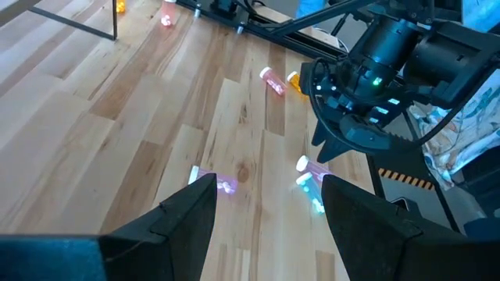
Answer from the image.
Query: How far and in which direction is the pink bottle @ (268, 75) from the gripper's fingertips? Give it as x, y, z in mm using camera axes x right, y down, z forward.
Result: (24, -158, 412)
